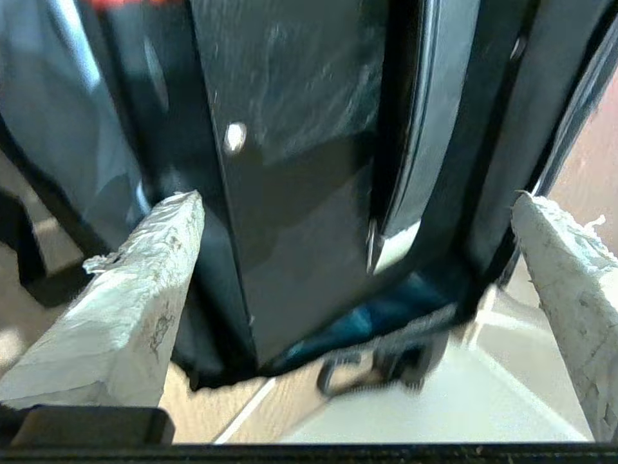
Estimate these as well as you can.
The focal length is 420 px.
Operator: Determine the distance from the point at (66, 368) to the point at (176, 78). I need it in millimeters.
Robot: Best guess: 79 millimeters.
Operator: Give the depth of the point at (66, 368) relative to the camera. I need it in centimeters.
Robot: Somewhere near 7.2 centimeters.
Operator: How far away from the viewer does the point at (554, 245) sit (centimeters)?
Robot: Maybe 10.3 centimeters.
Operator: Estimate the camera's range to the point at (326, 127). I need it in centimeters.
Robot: It's roughly 15.1 centimeters from the lens.
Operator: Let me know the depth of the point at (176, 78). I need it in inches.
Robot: About 4.6 inches.
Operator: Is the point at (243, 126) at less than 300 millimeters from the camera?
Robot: yes
